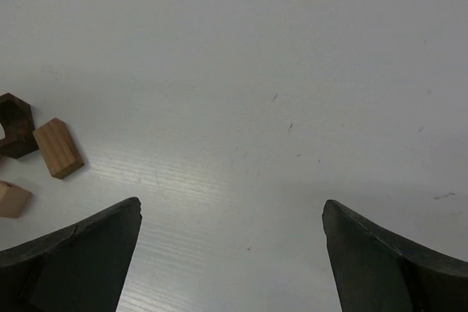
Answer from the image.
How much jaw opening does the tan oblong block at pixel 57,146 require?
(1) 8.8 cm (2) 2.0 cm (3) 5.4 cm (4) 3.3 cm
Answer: 4
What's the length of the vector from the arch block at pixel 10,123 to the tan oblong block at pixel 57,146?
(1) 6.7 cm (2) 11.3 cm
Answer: 1
